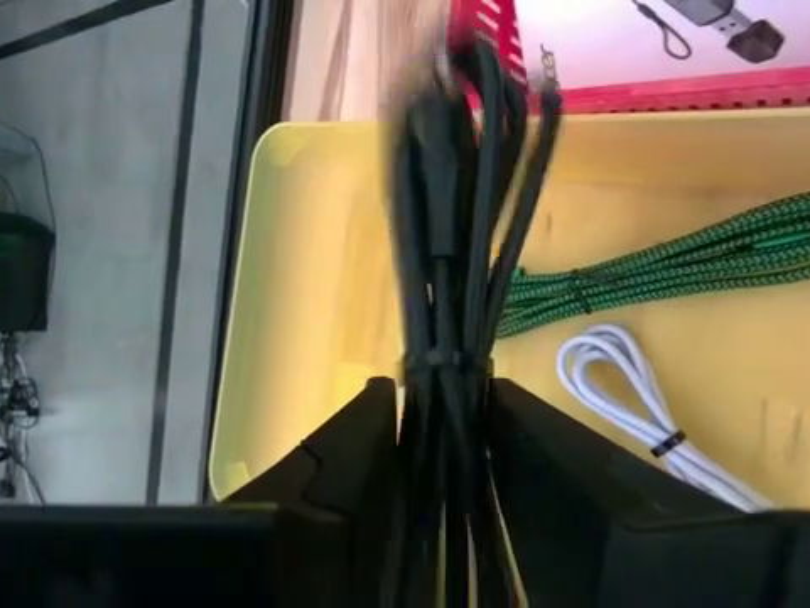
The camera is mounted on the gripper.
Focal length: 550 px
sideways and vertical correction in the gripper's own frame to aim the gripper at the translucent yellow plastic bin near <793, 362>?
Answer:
Shift 12.9 cm to the right and 2.6 cm down.
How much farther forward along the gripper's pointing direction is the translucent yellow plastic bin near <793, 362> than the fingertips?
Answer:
Looks like 7.5 cm.
